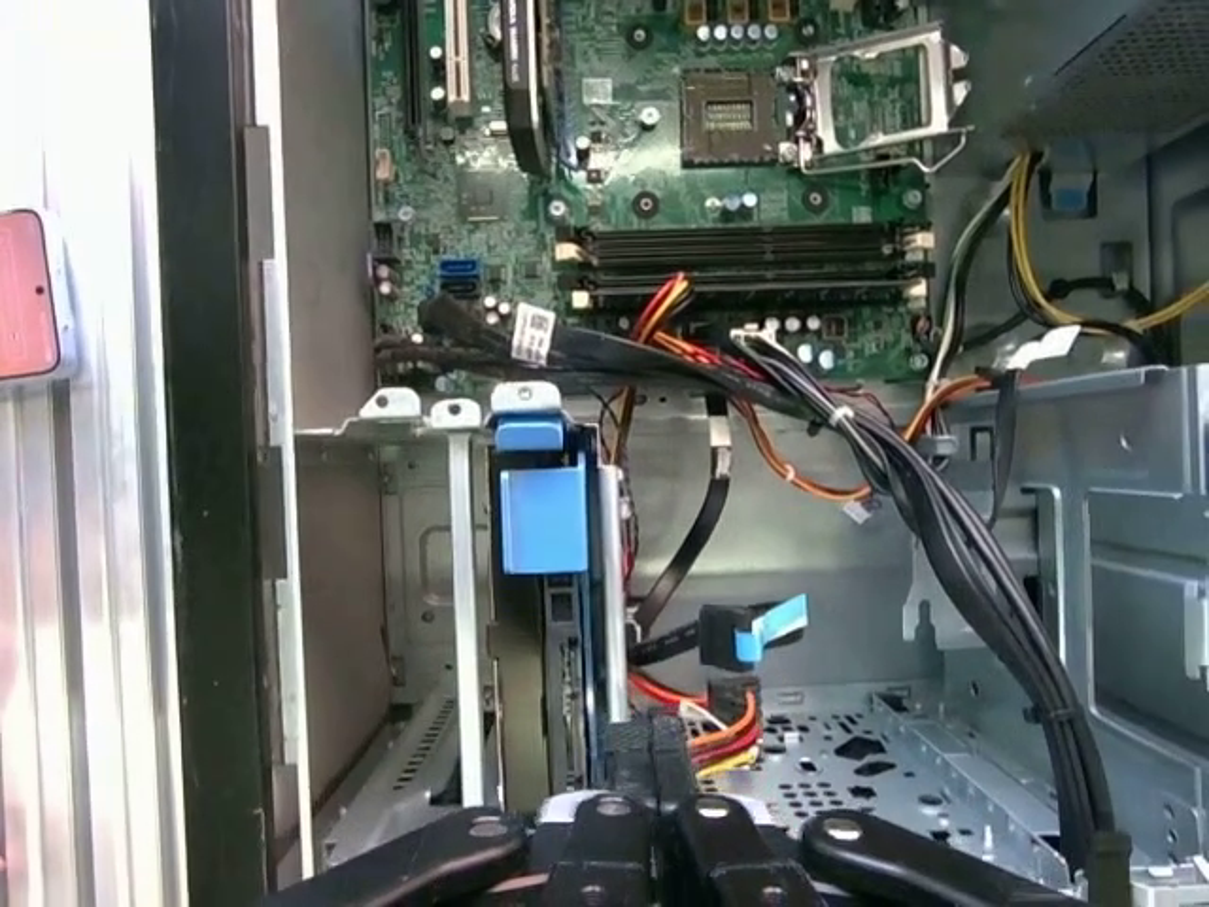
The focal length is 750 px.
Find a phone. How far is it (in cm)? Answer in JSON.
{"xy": [34, 307], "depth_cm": 33.2}
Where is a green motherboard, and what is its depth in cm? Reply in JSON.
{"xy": [635, 61], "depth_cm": 32.8}
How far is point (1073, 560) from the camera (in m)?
0.238
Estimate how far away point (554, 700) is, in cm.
19.4
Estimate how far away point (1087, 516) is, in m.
0.232
